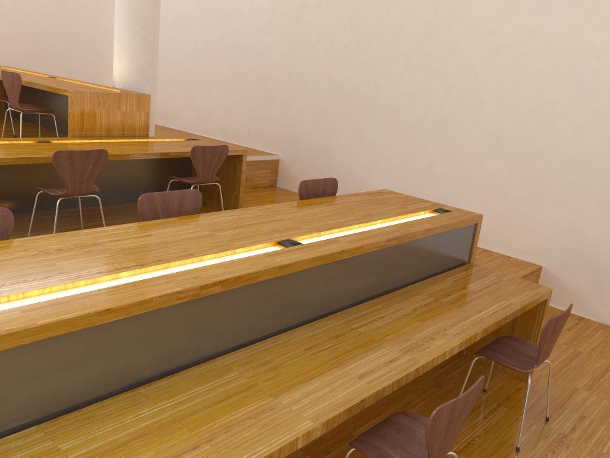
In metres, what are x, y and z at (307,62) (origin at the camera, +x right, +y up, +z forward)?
(0.03, 1.81, 6.32)

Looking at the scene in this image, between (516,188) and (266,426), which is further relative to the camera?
(516,188)

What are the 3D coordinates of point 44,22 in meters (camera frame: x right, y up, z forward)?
(-3.57, 2.83, 7.94)

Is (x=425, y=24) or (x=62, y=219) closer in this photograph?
(x=62, y=219)

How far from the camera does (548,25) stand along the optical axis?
463cm

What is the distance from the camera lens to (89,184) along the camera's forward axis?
3946 mm

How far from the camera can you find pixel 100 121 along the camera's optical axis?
5.01 m

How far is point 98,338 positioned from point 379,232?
161 centimetres

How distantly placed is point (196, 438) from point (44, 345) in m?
0.51

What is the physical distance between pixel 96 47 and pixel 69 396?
7.89 metres

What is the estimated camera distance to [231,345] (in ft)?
7.39

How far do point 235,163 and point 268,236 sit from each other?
2784 millimetres

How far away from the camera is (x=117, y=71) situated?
5.66m

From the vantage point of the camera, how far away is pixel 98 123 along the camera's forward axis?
4991 mm

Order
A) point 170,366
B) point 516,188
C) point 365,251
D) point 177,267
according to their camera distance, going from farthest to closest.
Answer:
point 516,188, point 365,251, point 177,267, point 170,366

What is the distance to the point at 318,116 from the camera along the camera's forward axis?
6.31m

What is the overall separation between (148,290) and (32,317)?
1.24ft

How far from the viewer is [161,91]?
811cm

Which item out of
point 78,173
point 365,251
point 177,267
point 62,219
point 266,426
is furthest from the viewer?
point 62,219

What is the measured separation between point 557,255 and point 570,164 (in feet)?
2.46

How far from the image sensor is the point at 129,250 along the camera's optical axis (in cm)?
230

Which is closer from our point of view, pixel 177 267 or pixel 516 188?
pixel 177 267

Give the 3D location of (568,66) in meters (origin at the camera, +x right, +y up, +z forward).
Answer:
(2.07, 1.28, 4.58)
